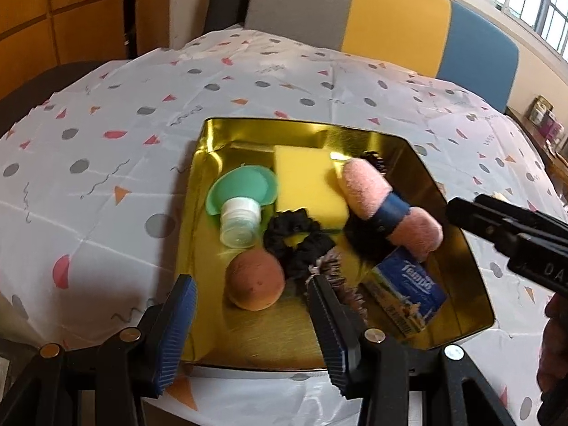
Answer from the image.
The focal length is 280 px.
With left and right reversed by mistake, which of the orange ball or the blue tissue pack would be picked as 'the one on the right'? the orange ball
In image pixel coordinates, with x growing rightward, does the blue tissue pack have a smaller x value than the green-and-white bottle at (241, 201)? no
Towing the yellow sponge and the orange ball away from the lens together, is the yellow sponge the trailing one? no
